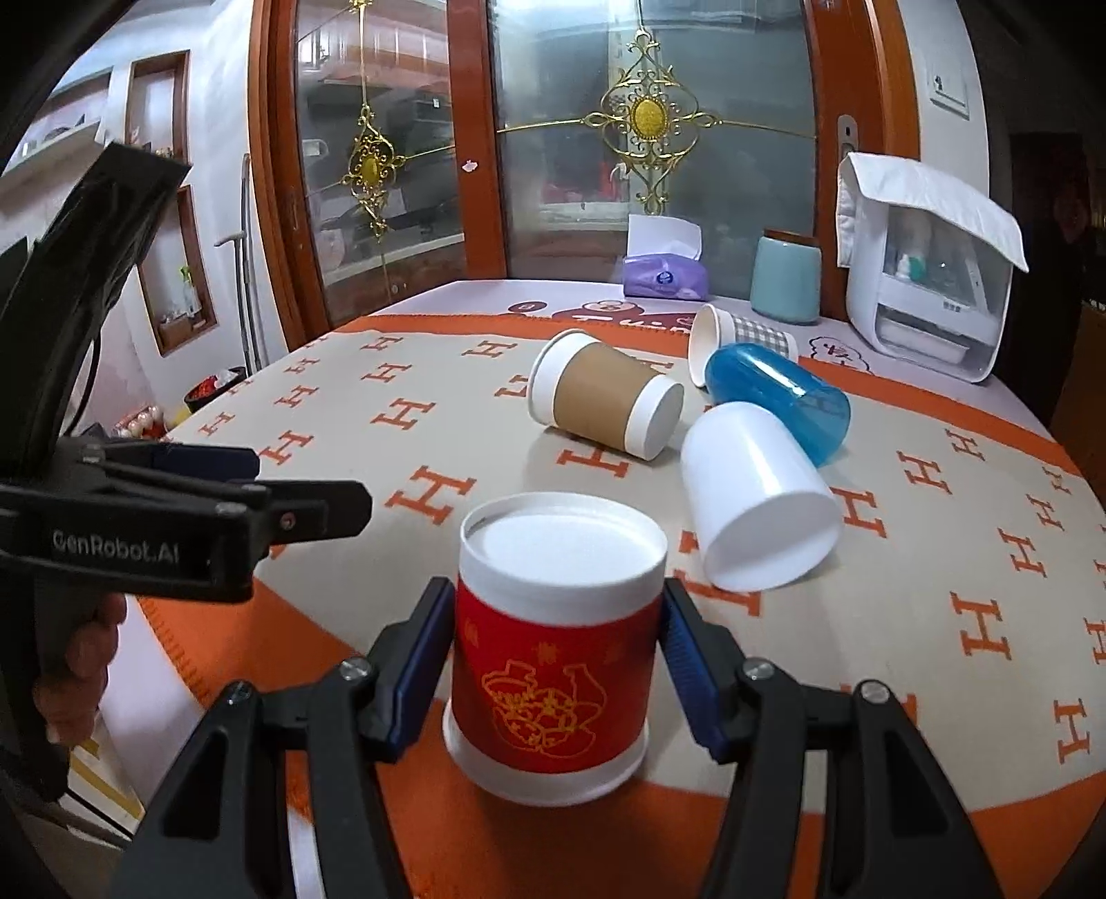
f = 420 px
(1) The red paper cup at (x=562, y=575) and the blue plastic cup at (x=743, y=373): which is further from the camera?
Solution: the blue plastic cup
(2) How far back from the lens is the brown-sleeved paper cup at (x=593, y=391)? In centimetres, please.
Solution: 25.0cm
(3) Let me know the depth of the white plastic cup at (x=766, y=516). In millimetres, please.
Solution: 155mm
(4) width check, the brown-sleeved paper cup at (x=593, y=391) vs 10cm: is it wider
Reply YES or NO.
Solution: NO
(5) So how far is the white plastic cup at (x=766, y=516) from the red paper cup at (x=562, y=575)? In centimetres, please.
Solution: 10.6cm
